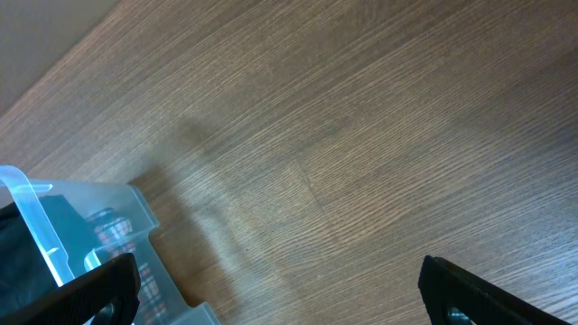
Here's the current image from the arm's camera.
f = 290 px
- Lateral offset direction of the container at (91, 221) relative to the TCP: left or right? Reply in plain English.
- Hmm, left.
- would 5 inches of forward travel leave the gripper short of the container at (91, 221)
- yes
